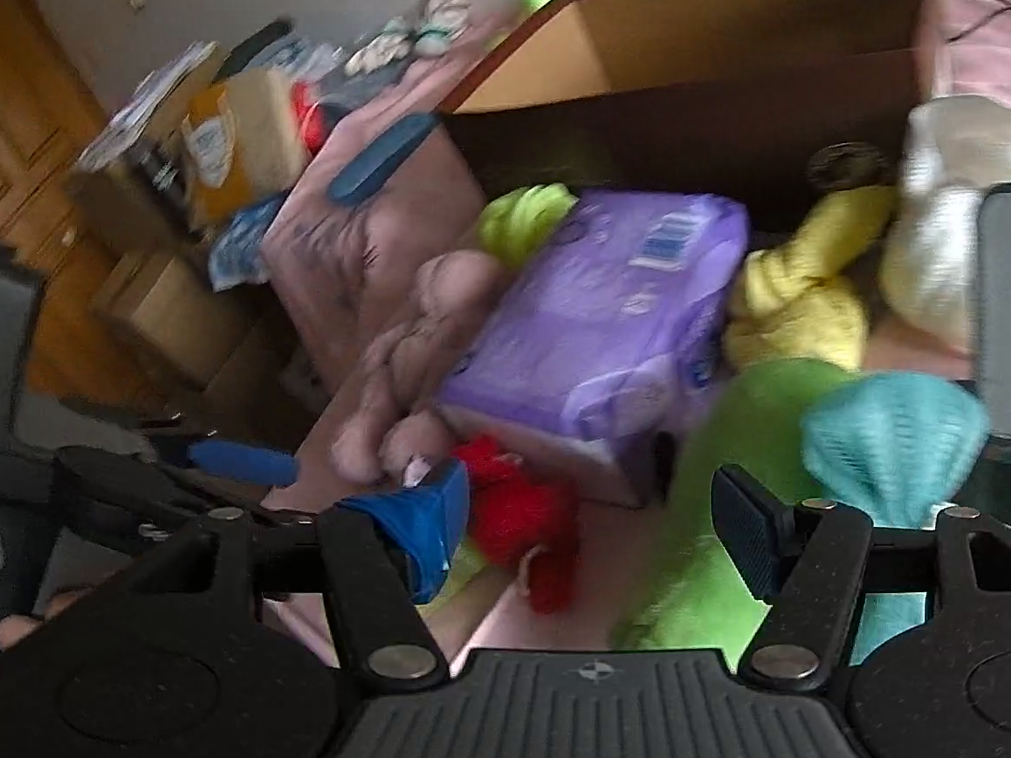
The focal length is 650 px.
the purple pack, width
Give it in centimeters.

10

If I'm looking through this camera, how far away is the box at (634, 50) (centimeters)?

53

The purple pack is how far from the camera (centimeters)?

26

